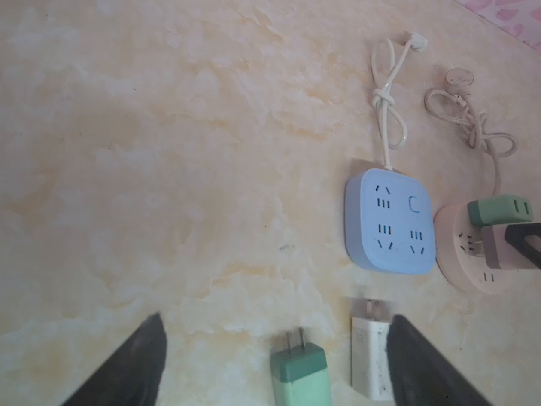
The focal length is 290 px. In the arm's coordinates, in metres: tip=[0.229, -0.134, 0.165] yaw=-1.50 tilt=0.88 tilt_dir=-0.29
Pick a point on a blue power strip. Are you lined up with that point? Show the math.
Blue power strip: at (389, 215)
Going straight down, the gripper lands at: (192, 301)
Error right in the picture ≈ 0.187 m
Error up in the picture ≈ 0.072 m
Picture right, in the arm's axes = (cos(yaw), sin(yaw)) = (cos(-1.50), sin(-1.50)) = (0.071, -0.997)
Picture up, in the arm's axes = (-sin(yaw), cos(yaw)) = (0.997, 0.071)
Move = error right · picture right + error up · picture up = 0.187 · (0.071, -0.997) + 0.072 · (0.997, 0.071) = (0.085, -0.181) m
Goal = tip + move = (0.229, -0.134) + (0.085, -0.181) = (0.314, -0.315) m
Distance to move = √(0.085² + (-0.181)²) = 0.200 m
Lined up (within 0.02 m)? 0.200 ≥ 0.02, so no
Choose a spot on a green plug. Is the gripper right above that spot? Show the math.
Green plug: at (300, 364)
Going straight down, the gripper lands at: (192, 301)
Error right in the picture ≈ 0.083 m
Error up in the picture ≈ -0.043 m
Picture right, in the arm's axes = (cos(yaw), sin(yaw)) = (cos(-1.50), sin(-1.50)) = (0.071, -0.997)
Picture up, in the arm's axes = (-sin(yaw), cos(yaw)) = (0.997, 0.071)
Move = error right · picture right + error up · picture up = 0.083 · (0.071, -0.997) + (-0.043) · (0.997, 0.071) = (-0.037, -0.086) m
Goal = tip + move = (0.229, -0.134) + (-0.037, -0.086) = (0.192, -0.220) m
Distance to move = √((-0.037)² + (-0.086)²) = 0.094 m
Lined up (within 0.02 m)? 0.094 ≥ 0.02, so no
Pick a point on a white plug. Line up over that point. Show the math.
White plug: at (369, 330)
Going straight down, the gripper lands at: (192, 301)
Error right in the picture ≈ 0.152 m
Error up in the picture ≈ -0.025 m
Picture right, in the arm's axes = (cos(yaw), sin(yaw)) = (cos(-1.50), sin(-1.50)) = (0.071, -0.997)
Picture up, in the arm's axes = (-sin(yaw), cos(yaw)) = (0.997, 0.071)
Move = error right · picture right + error up · picture up = 0.152 · (0.071, -0.997) + (-0.025) · (0.997, 0.071) = (-0.014, -0.153) m
Goal = tip + move = (0.229, -0.134) + (-0.014, -0.153) = (0.215, -0.287) m
Distance to move = √((-0.014)² + (-0.153)²) = 0.154 m
Lined up before the move (within 0.02 m)? 0.154 ≥ 0.02, so no
